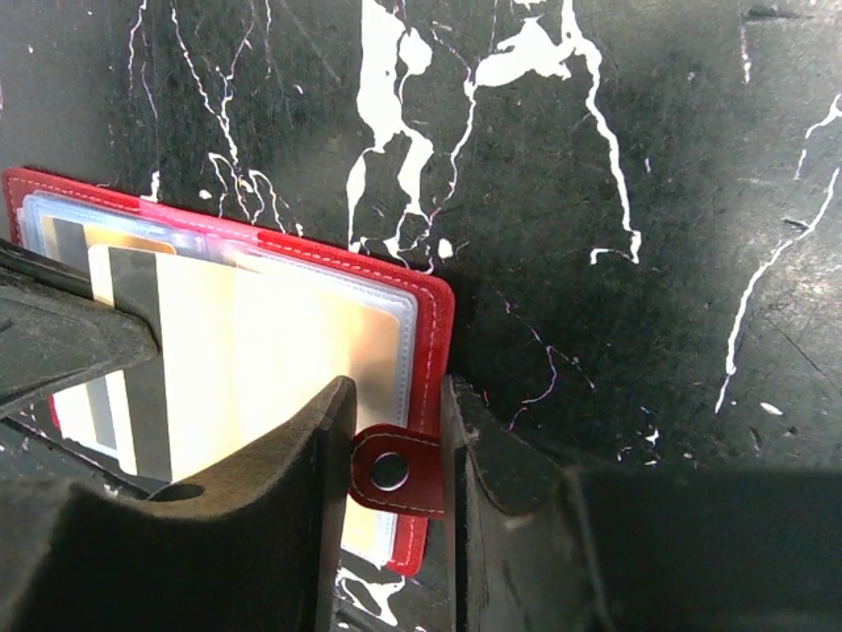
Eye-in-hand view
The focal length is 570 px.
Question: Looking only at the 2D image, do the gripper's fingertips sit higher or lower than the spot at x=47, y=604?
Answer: The gripper's fingertips are higher in the 2D image.

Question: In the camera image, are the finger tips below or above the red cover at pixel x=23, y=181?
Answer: In the camera image, the finger tips are below the red cover at pixel x=23, y=181.

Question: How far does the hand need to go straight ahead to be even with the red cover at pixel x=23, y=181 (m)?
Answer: About 0.072 m along the axis.

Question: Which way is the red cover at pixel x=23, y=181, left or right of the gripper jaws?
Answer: Pretty sure it's left.

